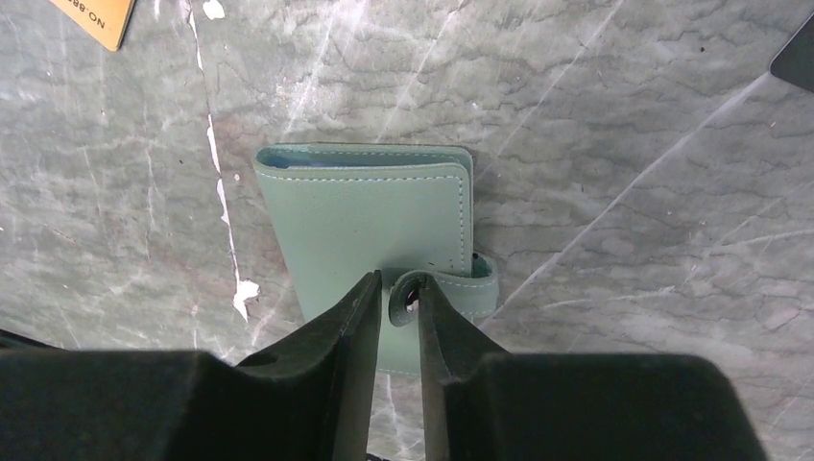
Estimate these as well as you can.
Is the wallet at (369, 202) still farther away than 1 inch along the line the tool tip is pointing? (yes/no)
no
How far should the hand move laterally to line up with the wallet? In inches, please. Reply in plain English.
Estimate: 0.4 inches left.
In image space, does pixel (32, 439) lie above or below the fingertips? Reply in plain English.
Pixel (32, 439) appears below the fingertips in the picture.
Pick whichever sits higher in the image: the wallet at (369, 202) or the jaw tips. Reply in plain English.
The wallet at (369, 202) is higher in the image.
